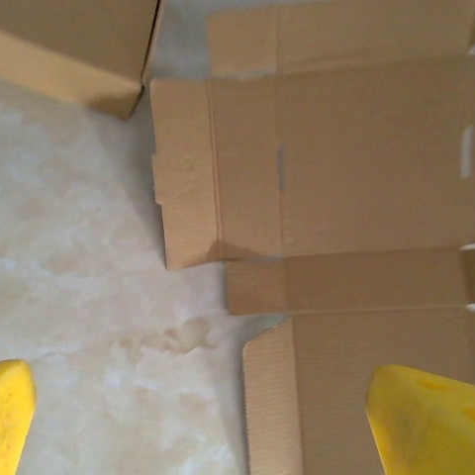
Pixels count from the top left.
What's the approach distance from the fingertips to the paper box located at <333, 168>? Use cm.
Still 24.1 centimeters.

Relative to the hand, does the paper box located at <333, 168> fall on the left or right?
Right!

